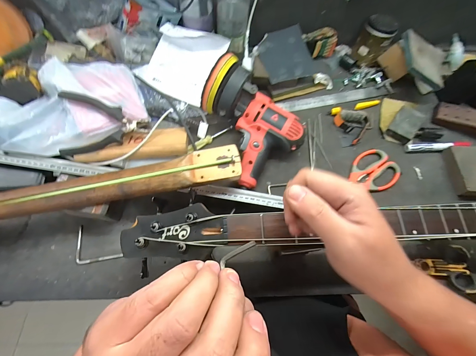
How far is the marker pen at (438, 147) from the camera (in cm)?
47.5
